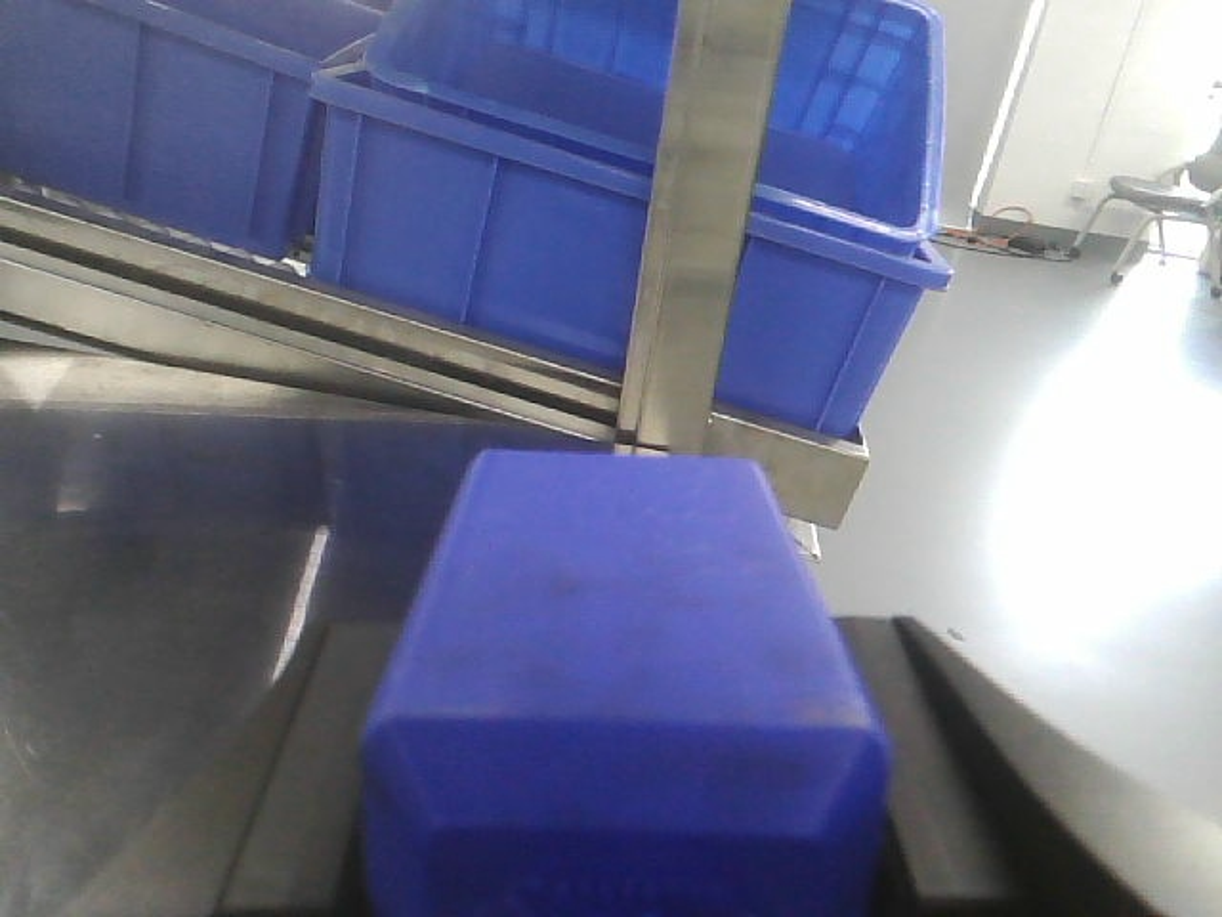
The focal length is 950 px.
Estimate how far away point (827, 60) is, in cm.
90.0
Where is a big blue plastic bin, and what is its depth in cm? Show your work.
Pixel: (625, 725)
Opposite edges: (382, 684), (860, 684)
Span in the image = 860 - 382 = 478 px
Actual span ≈ 3.7 cm
Distance = focal length × actual span / span in the image = 950 × 3.7 / 478 = 7.4 cm
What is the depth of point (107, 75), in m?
0.718
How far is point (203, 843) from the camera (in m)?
0.075
